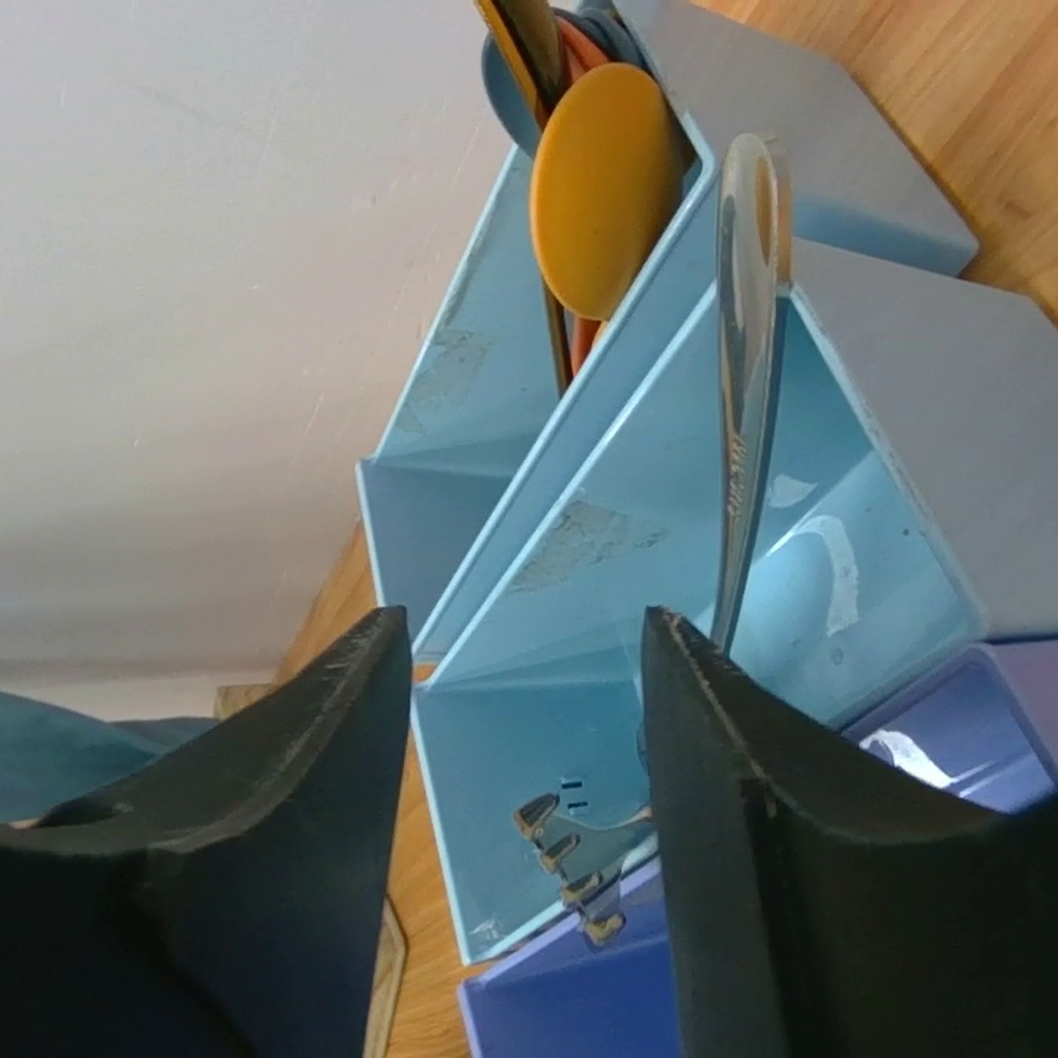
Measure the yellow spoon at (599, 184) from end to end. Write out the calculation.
Physical size ≈ 3.9 cm
Edge pixels: (544, 278), (657, 87)
Size in the image = √((657 − 544)² + (278 − 87)²) = 222 px
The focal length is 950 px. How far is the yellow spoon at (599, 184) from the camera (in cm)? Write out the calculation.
Distance from the camera = focal length × physical size / size in the image = 950 × 3.9 / 222 = 16.7 cm
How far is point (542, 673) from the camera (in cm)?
27.5
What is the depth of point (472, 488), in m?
0.317
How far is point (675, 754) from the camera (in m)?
0.116
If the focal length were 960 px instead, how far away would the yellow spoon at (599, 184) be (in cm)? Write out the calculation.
Distance from the camera = focal length × physical size / size in the image = 960 × 3.9 / 222 = 16.9 cm
